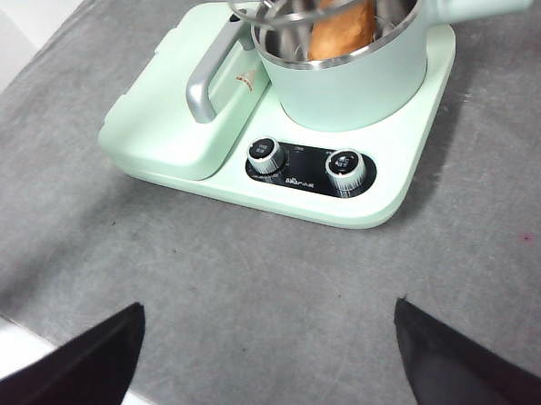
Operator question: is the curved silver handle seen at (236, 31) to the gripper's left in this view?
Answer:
Yes
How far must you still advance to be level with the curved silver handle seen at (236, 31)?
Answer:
Looks like 36.1 centimetres.
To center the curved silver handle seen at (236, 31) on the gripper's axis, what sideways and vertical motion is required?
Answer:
It's 3.3 centimetres left and 9.7 centimetres up in the gripper's frame.
